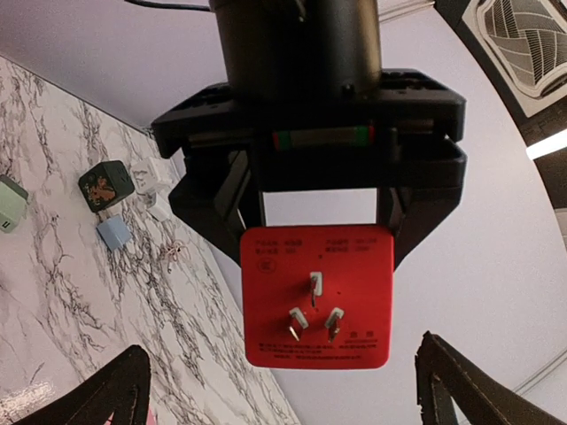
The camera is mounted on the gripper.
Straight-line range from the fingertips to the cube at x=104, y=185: 15 inches.
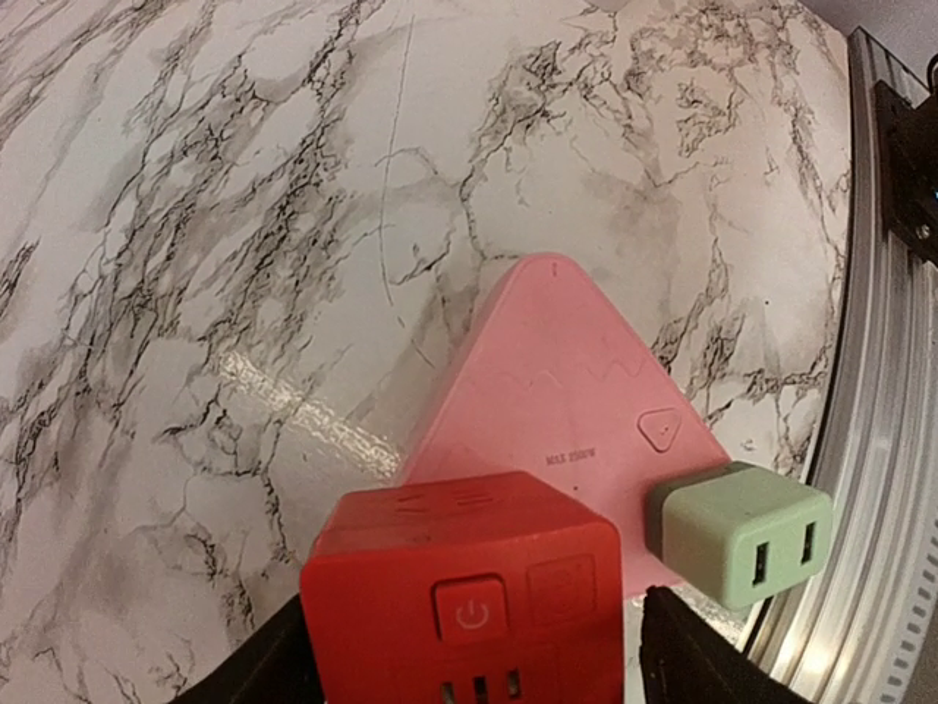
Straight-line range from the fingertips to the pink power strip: 3 inches.
